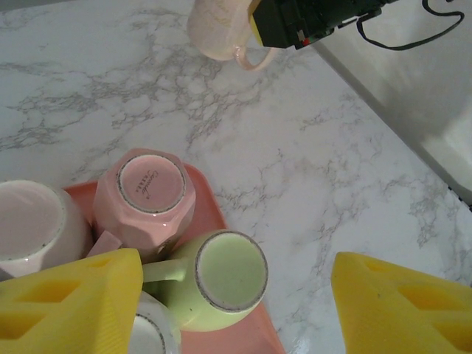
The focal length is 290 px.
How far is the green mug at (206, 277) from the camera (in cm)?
20.8
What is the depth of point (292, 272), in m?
0.342
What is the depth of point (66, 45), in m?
0.362
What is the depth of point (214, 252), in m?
0.206
